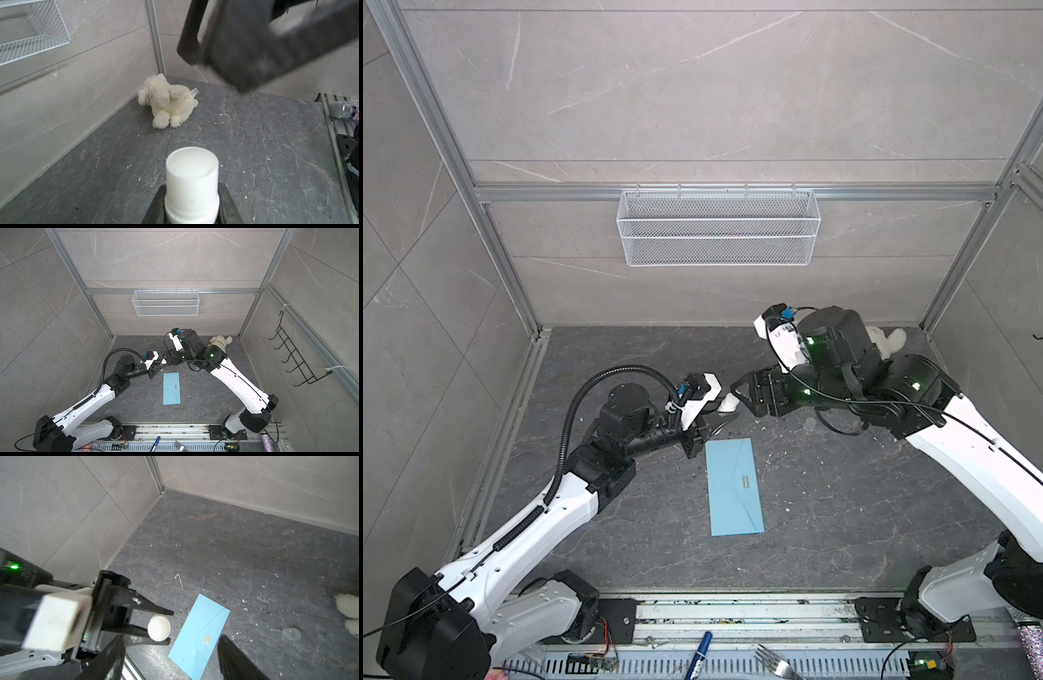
In terms of distance to the camera, between the cream plush toy @ 166,101 and the white glue stick @ 192,167 the larger belongs to the cream plush toy.
Point 200,170 appears at a camera distance of 67mm.
In camera coordinates, point 49,186 has a depth of 465mm.
In camera coordinates, point 60,96 has a depth of 522mm.
From the lens, point 215,95 is about 671mm away.
The vector from the white glue stick @ 192,167 to the cream plush toy @ 166,101 has a length of 447mm.
Point 77,179 is at a depth of 469mm.
